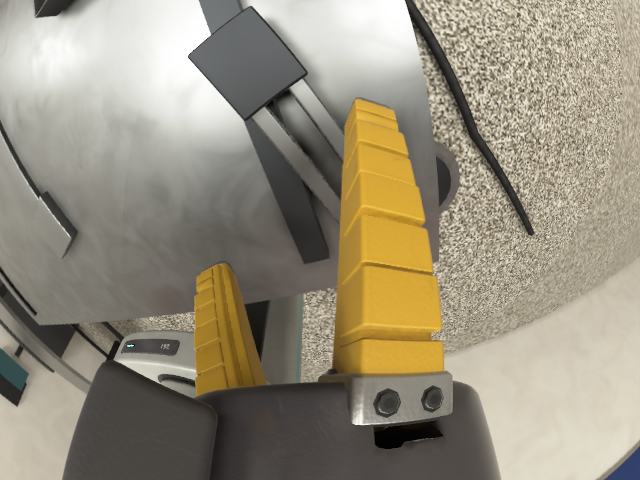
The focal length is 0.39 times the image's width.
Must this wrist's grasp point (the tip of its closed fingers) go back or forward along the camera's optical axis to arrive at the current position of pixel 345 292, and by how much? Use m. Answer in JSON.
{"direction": "back", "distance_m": 0.088}

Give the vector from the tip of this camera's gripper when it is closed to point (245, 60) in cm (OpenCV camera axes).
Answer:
(-4.7, -10.7, -2.4)

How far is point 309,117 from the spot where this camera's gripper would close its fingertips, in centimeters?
8.2

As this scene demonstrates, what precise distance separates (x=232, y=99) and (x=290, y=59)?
1.67 inches

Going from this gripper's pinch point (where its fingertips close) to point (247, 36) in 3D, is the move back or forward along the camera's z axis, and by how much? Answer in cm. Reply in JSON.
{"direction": "back", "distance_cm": 3.2}

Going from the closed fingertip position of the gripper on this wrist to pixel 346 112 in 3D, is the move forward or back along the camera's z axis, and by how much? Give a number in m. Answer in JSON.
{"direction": "forward", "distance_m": 0.022}

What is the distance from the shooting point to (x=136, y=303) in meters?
0.291

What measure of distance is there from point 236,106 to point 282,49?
0.147ft

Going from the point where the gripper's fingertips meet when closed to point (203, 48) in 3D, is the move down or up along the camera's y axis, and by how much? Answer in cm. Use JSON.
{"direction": "up", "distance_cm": 11.5}

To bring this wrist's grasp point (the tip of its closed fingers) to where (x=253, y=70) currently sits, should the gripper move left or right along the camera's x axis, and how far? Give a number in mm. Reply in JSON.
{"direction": "left", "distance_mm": 42}

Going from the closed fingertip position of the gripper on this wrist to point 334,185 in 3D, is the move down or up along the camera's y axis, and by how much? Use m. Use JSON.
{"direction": "up", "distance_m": 0.045}

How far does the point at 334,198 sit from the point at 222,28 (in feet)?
0.462

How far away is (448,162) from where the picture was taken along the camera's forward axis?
1.008 meters

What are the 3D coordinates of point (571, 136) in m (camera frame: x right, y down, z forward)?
(1.481, -0.610, 0.857)

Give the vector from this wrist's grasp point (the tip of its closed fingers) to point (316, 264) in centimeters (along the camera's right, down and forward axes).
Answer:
(-0.6, 2.2, 10.4)

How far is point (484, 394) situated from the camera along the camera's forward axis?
1.645 m

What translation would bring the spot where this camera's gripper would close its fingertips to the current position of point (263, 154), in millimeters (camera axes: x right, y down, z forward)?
(-43, -62, 28)

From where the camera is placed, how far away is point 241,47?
0.369ft

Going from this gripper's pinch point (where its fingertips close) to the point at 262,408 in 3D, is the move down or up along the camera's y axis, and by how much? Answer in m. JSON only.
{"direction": "down", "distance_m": 0.026}

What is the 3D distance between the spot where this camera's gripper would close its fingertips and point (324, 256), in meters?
0.084
